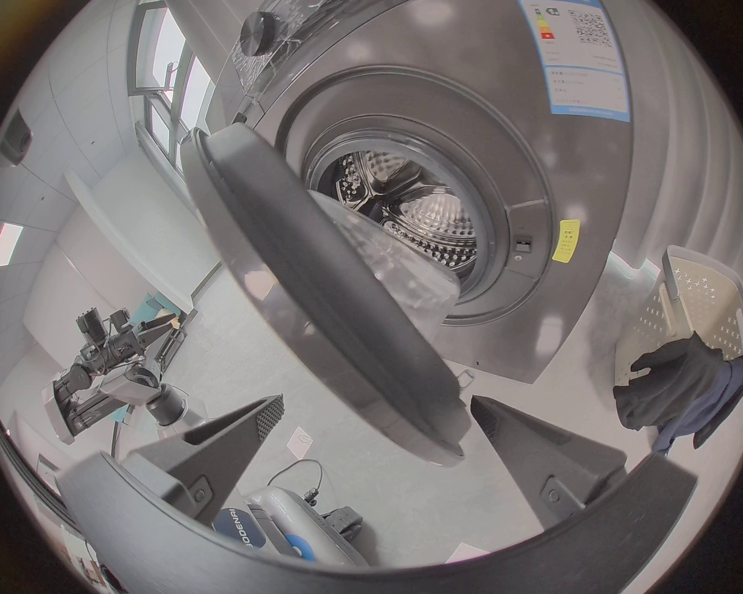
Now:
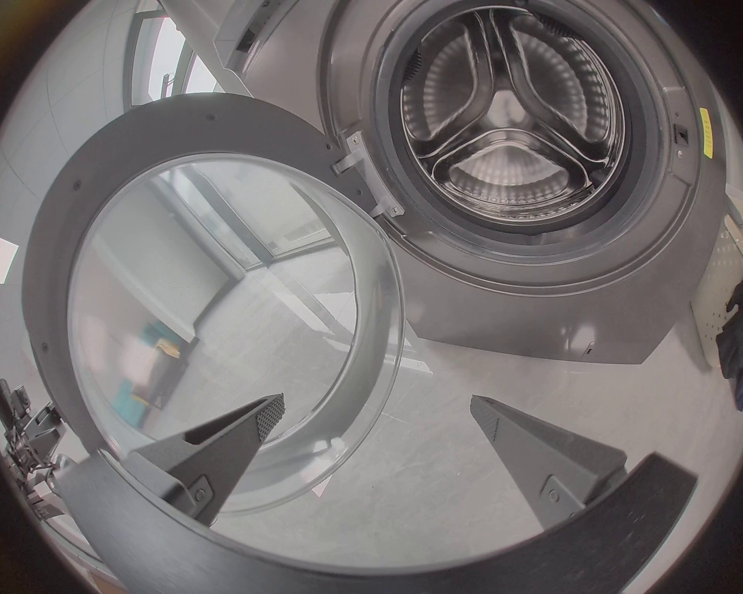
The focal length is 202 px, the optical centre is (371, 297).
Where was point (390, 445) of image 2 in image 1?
[337, 404]
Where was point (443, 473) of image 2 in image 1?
[366, 427]
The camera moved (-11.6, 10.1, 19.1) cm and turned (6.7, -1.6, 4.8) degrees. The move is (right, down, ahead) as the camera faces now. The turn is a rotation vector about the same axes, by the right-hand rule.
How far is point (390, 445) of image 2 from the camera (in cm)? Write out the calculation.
Same point in image 1: (337, 404)
Lens distortion: too large to triangulate
Depth by eye: about 43.2 cm
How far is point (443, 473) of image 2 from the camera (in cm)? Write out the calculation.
Same point in image 1: (366, 427)
Lens distortion: too large to triangulate
Depth by eye: about 33.0 cm
